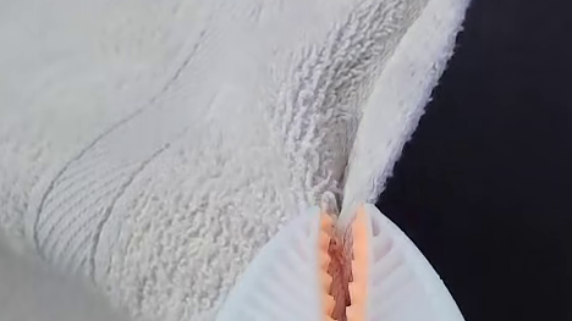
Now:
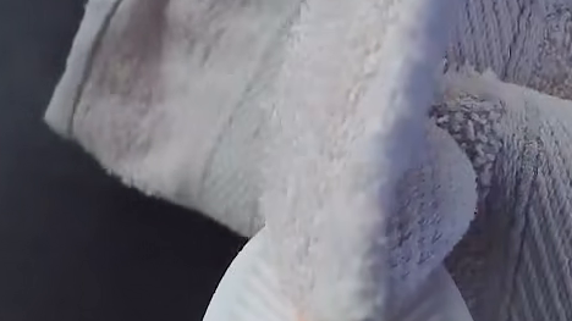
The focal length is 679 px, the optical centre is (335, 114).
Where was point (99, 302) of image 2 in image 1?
out of view
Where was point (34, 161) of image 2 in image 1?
out of view
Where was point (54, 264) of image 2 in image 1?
out of view
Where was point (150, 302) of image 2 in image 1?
out of view
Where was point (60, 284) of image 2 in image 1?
out of view
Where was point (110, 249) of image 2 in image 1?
out of view
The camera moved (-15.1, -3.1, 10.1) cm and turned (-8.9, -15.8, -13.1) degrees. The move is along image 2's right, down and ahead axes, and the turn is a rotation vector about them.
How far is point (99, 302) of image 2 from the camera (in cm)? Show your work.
Match in image 1: out of view, so can't triangulate
Depth by eye: about 23.0 cm
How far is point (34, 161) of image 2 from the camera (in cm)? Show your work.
Match in image 1: out of view, so can't triangulate
Depth by eye: about 26.3 cm
